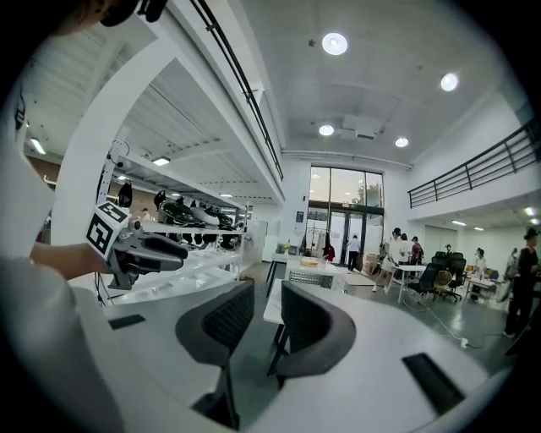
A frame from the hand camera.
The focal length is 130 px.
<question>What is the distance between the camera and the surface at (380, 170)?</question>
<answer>roughly 433.7 cm</answer>
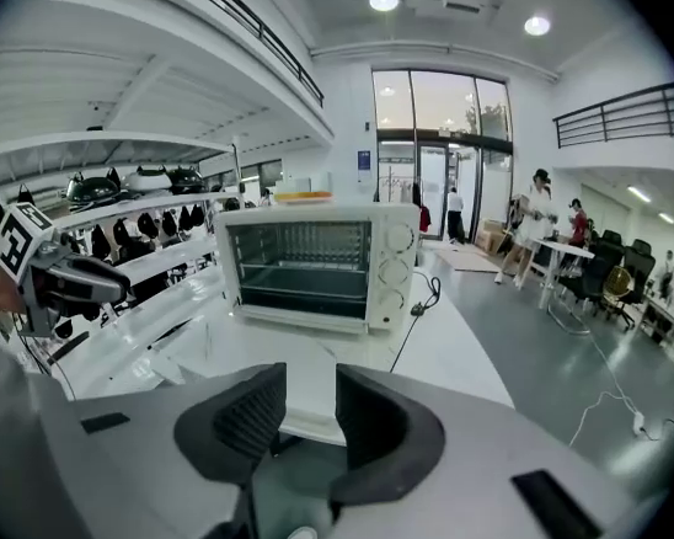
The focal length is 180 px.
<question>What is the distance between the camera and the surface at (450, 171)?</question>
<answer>roughly 380.4 cm</answer>
